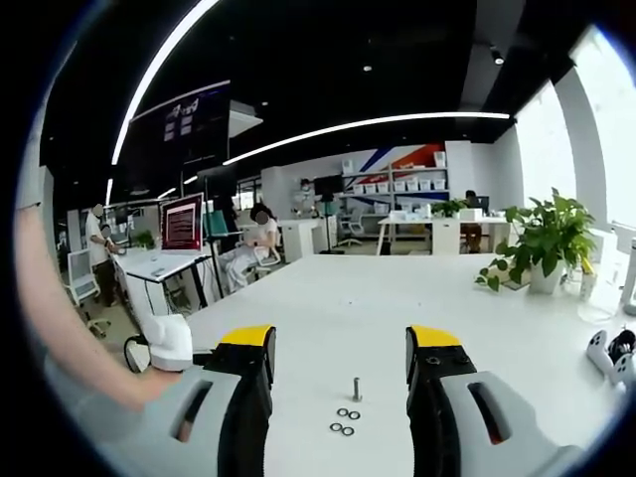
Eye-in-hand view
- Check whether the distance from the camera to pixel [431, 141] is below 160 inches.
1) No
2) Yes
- 1
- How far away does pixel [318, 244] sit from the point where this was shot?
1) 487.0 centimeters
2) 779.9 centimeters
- 1
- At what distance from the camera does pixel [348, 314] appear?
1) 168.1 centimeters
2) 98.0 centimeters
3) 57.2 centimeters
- 3
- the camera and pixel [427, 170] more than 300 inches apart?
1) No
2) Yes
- 1
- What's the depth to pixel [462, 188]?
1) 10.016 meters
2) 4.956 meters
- 2
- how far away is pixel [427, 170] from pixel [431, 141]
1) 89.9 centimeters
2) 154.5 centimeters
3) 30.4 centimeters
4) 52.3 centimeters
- 1
